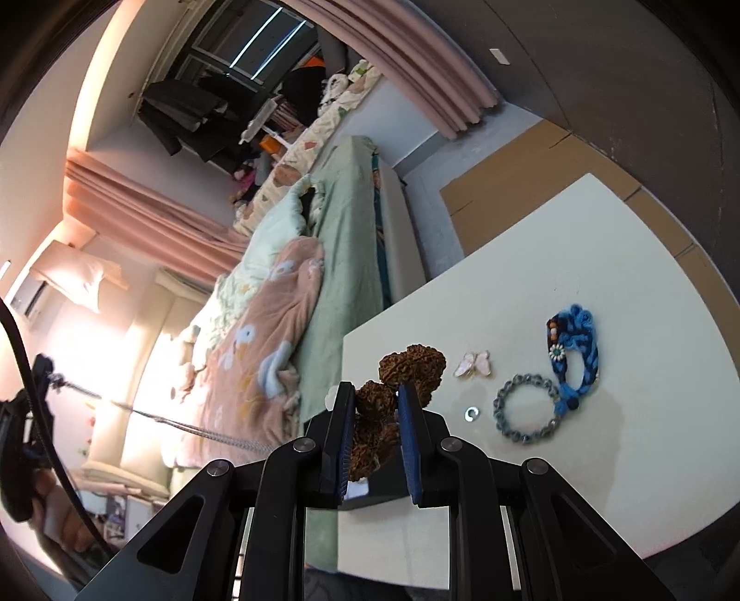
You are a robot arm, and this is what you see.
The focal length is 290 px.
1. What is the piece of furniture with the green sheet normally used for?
Sleeping or resting.
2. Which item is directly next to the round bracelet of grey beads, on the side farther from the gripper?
A blue and black braided band is next to the beaded bracelet.
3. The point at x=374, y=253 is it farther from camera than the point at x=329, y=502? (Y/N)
Y
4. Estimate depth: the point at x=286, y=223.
88.4 cm
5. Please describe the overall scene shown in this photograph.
The photograph shows a bedroom, viewed at a tilted angle, with a bed, pink curtains and a white table. Several small items, including a beaded bracelet and a butterfly-shaped ornament, lie on the table. In the foreground, the two dark jaws of a gripper are positioned at a brown, rough-textured object.
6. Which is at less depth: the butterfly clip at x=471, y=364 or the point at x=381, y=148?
the butterfly clip at x=471, y=364
